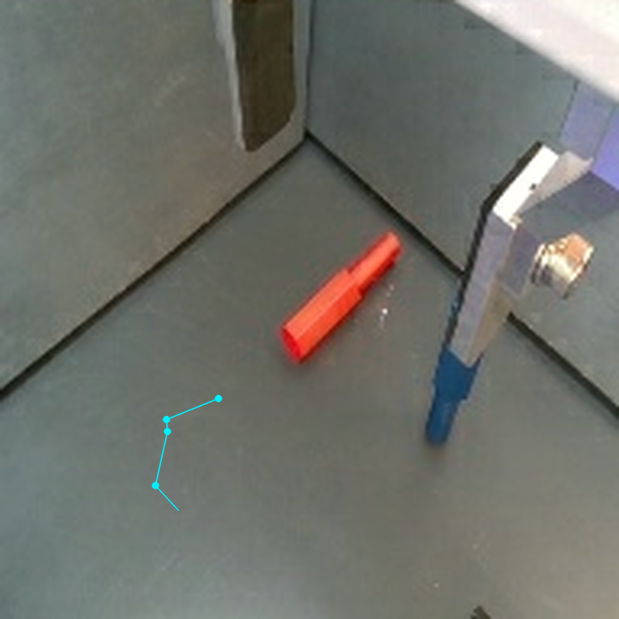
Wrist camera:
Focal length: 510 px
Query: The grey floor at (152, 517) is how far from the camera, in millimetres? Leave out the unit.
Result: 296
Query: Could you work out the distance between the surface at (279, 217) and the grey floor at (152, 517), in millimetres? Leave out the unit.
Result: 194
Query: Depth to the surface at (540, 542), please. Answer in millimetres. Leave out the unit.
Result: 282
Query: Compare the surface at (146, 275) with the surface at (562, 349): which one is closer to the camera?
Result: surface at (562, 349)
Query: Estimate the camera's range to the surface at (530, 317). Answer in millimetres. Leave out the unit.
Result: 339
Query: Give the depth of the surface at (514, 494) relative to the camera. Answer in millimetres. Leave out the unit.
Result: 295
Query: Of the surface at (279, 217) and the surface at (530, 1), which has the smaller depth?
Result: surface at (530, 1)
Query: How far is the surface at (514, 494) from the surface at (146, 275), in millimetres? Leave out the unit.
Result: 277
